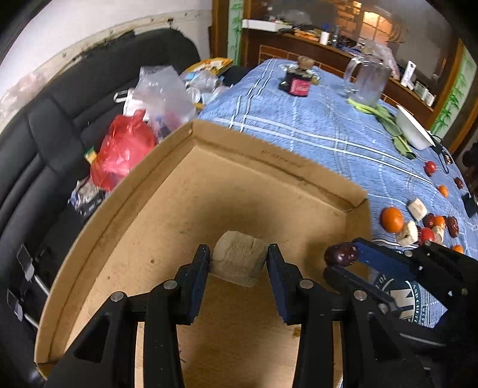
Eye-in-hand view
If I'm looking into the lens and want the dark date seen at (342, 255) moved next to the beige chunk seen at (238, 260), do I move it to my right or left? right
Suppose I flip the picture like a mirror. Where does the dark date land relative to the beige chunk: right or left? left
